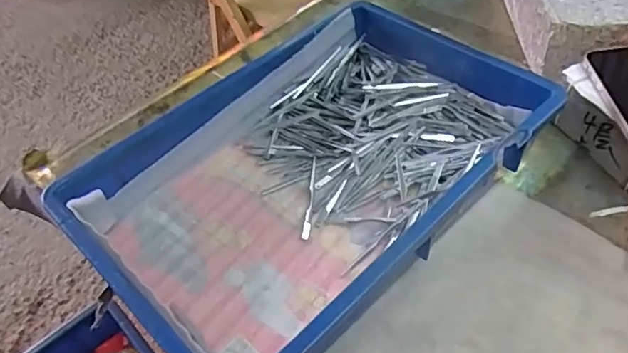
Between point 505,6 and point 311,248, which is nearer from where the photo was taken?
point 311,248

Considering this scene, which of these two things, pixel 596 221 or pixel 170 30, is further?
pixel 170 30

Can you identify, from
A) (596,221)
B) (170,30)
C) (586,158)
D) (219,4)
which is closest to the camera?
(596,221)

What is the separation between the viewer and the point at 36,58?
4.690 feet

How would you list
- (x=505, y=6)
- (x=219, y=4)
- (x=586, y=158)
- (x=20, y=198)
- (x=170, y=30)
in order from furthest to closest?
(x=170, y=30), (x=219, y=4), (x=505, y=6), (x=20, y=198), (x=586, y=158)

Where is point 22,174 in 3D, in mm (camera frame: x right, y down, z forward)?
(-323, -2, 575)

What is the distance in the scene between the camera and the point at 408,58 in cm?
59.5

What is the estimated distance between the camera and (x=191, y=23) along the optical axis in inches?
61.82

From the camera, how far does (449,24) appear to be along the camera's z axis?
0.70 meters

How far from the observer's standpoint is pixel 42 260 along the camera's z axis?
110.3 cm

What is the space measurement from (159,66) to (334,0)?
84.4 centimetres

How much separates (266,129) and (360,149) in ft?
0.38

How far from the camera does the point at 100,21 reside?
1.53m

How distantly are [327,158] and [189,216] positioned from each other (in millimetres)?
153

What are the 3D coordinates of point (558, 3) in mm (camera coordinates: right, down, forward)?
(271, -192, 569)

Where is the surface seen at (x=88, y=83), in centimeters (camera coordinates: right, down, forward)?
(-61.1, -25.0, 141.1)

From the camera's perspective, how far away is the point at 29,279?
1087 mm

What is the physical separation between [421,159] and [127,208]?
29.8cm

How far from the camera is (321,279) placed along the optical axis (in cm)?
45.5

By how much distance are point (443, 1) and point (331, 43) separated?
227mm

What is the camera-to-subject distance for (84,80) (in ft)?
4.65

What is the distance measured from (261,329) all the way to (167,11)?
4.555 feet

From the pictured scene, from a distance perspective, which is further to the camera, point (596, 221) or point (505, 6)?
point (505, 6)
